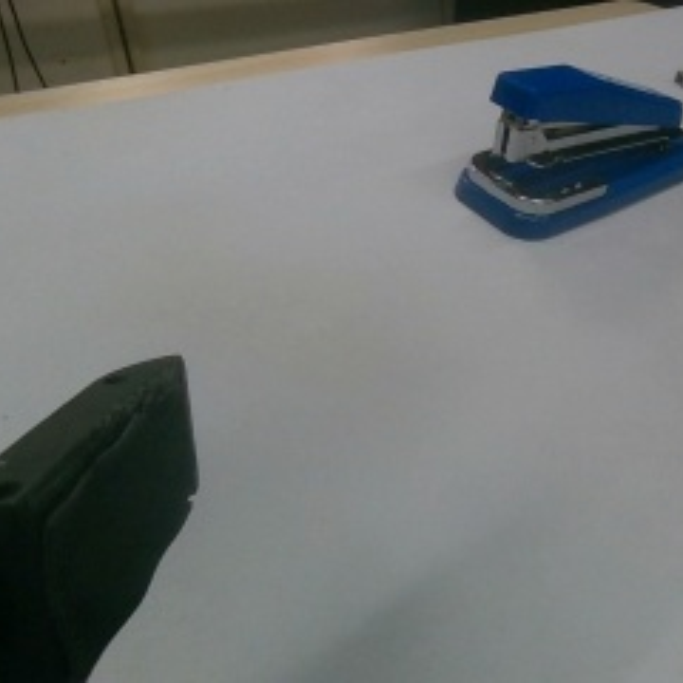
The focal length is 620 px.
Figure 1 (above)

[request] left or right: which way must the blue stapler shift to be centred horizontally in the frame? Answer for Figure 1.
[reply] Left.
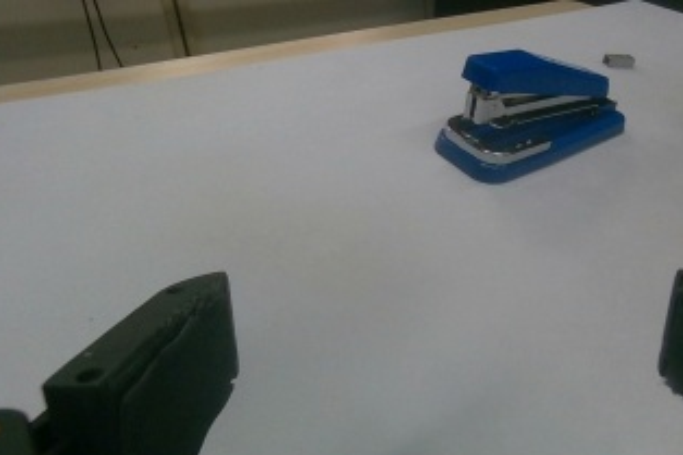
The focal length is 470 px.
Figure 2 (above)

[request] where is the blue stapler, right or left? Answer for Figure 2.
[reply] Right.
